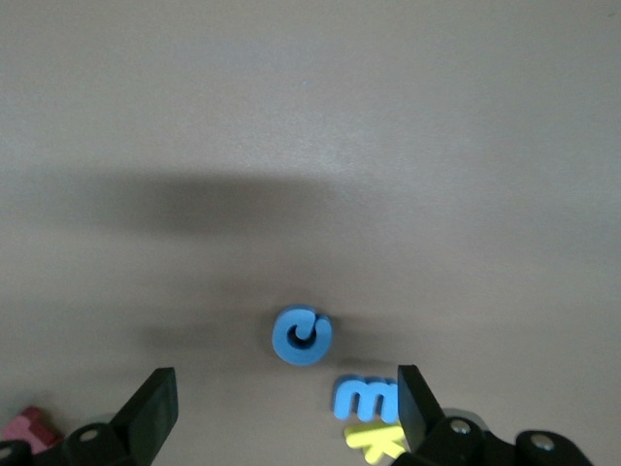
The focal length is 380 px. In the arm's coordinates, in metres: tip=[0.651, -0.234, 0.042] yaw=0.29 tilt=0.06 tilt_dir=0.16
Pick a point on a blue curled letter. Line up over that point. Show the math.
Blue curled letter: at (303, 332)
Going straight down, the gripper lands at: (287, 336)
Offset right in the image ≈ 0.009 m
Offset up in the image ≈ 0.002 m
Image right, in the arm's axes = (cos(yaw), sin(yaw)) = (cos(0.29), sin(0.29)) = (0.958, 0.286)
Image up, in the arm's axes = (-sin(yaw), cos(yaw)) = (-0.286, 0.958)
Move = offset right · image right + offset up · image up = 0.009 · (0.958, 0.286) + 0.002 · (-0.286, 0.958) = (0.008, 0.004) m
New position = tip + move = (0.651, -0.234) + (0.008, 0.004) = (0.659, -0.230) m
Length of the move = √(0.008² + 0.004²) = 0.009 m
Lined up before moving (within 0.02 m)? 0.009 < 0.02, so yes
